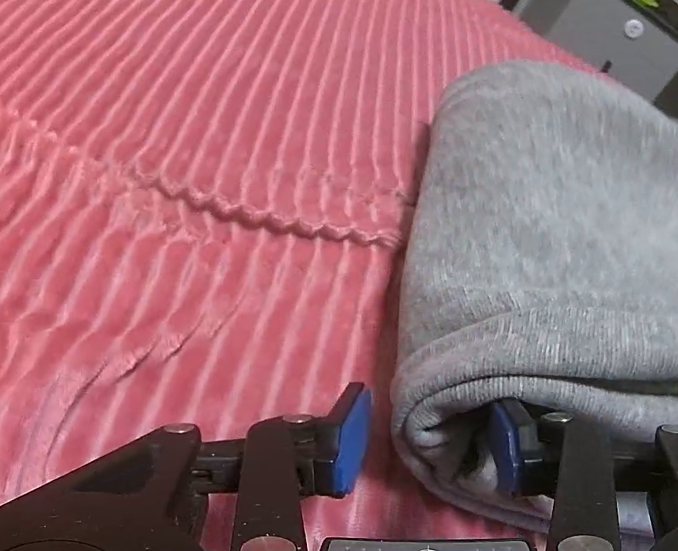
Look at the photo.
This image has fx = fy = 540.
> Estimate the camera's range to the pink ribbed bedspread at (101, 135). [inches] Round it.
~8 inches
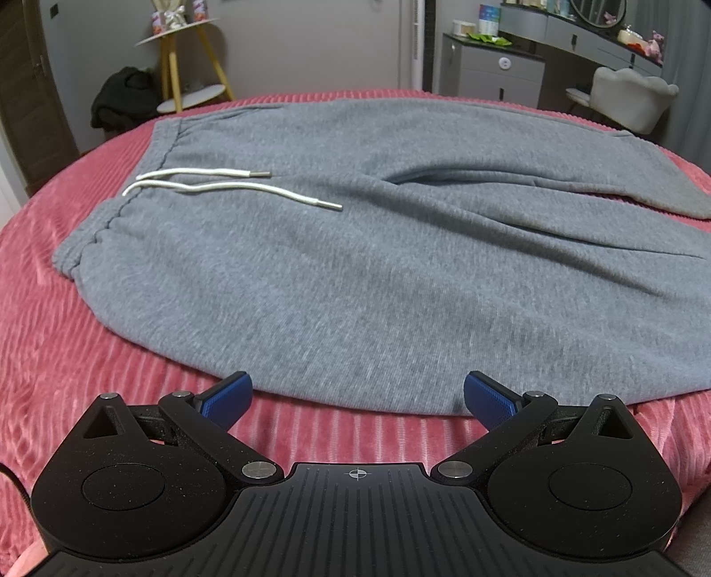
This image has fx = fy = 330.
> Estimate the camera's range to point (563, 62). [inches] Round it.
~40 inches
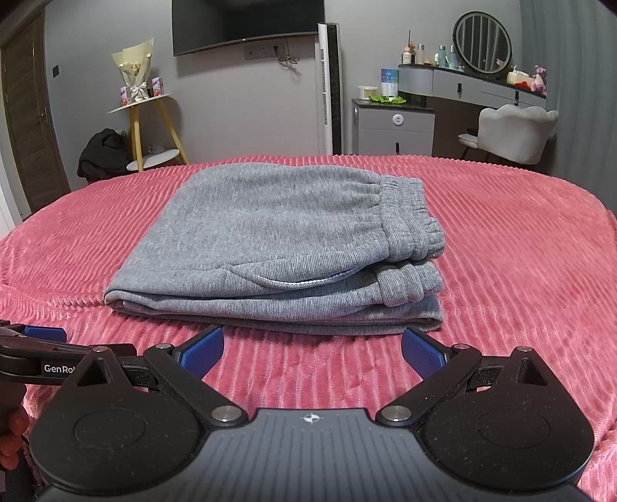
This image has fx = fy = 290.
> Estimate the camera's range to the pale chair at (517, 131). [inches] Round it.
~39 inches
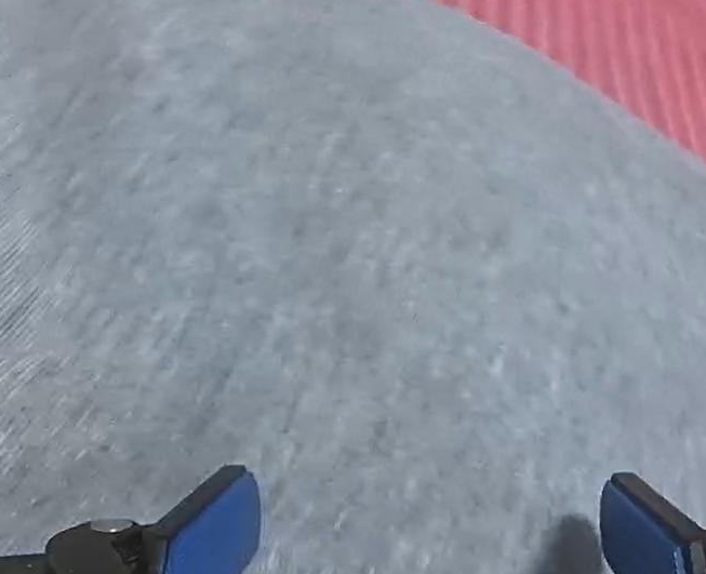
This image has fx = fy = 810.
> Estimate the camera's range to point (423, 441). [inches] Round it.
~7 inches
